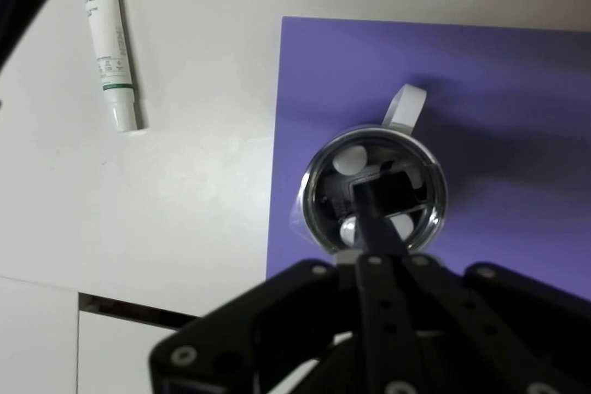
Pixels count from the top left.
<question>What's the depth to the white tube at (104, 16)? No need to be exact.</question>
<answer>Around 0.32m.</answer>
